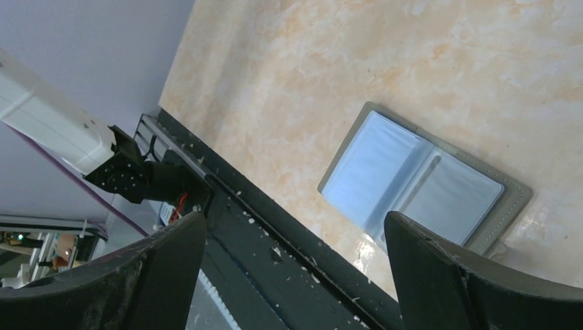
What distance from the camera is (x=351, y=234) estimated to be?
12.36 inches

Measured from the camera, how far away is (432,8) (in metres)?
0.299

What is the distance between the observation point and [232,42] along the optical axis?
1.804 feet

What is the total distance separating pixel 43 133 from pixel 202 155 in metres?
0.226

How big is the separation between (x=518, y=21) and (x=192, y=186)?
0.459 meters

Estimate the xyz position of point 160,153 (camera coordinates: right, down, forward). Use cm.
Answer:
(-26.1, -2.3, 66.6)

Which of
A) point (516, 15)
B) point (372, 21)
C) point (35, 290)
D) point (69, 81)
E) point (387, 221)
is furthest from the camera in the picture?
point (69, 81)

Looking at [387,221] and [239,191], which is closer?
[387,221]

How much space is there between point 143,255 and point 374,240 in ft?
0.746

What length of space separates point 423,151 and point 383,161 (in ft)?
0.114

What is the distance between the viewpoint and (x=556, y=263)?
20.0cm

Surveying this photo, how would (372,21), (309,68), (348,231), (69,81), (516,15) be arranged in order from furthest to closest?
(69,81), (309,68), (372,21), (348,231), (516,15)

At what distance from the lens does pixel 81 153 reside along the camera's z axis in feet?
1.398

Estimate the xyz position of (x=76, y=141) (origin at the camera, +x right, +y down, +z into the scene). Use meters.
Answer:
(-0.265, -0.029, 0.416)

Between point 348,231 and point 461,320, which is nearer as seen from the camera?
point 461,320

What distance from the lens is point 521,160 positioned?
225mm

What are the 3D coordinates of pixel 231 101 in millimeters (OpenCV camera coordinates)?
(-92, -97, 517)

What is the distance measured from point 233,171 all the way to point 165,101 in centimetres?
32.2

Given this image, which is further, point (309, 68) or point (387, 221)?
point (309, 68)

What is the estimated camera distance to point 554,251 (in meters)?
0.202

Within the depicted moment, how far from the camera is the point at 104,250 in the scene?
78.3 cm

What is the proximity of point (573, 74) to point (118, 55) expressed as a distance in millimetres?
761

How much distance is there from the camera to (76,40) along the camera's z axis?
0.657m
